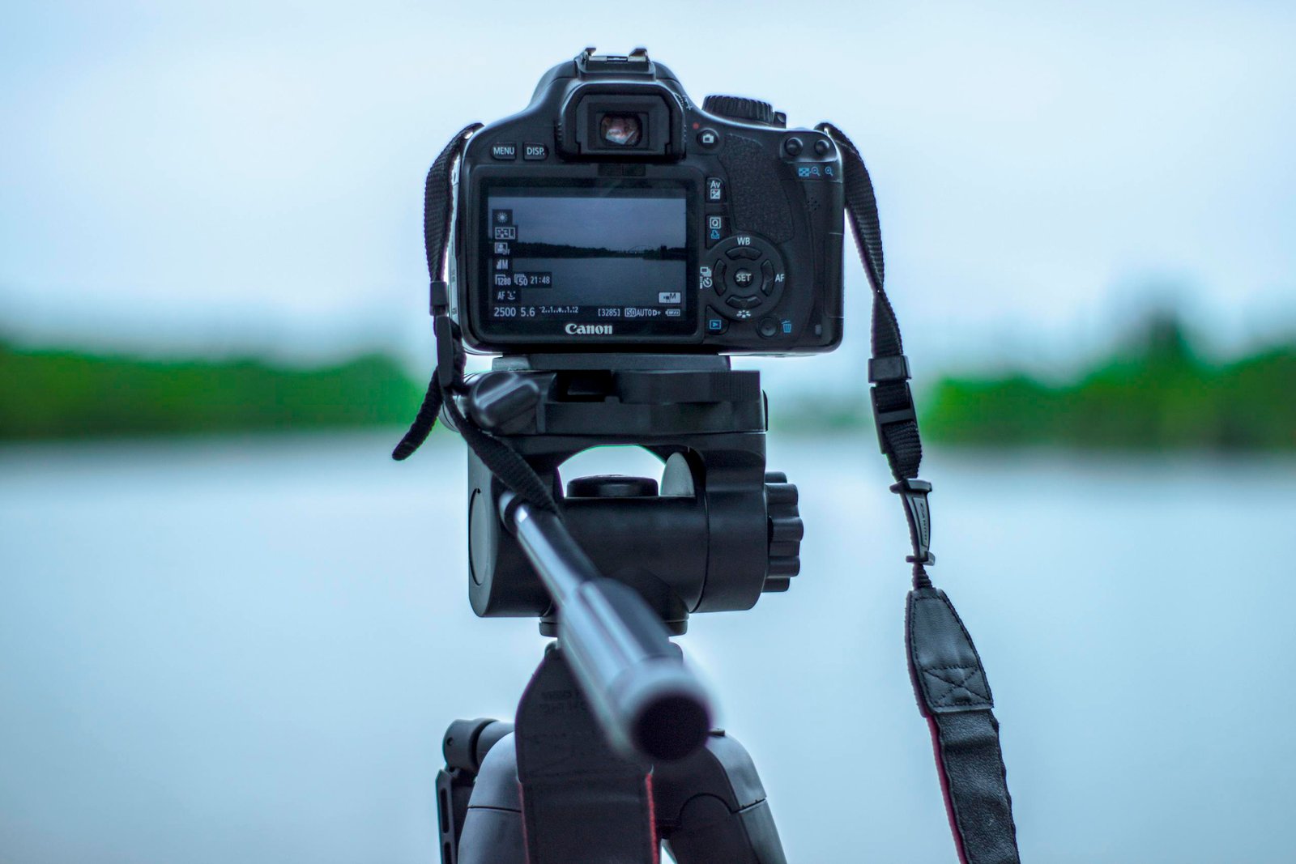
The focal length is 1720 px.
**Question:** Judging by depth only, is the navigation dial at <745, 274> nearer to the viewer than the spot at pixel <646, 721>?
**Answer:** no

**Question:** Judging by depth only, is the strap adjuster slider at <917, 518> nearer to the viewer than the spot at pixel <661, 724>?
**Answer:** no

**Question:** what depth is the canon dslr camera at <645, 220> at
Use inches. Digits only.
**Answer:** 22.2

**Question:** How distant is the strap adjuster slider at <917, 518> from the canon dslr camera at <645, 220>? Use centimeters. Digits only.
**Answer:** 13.8

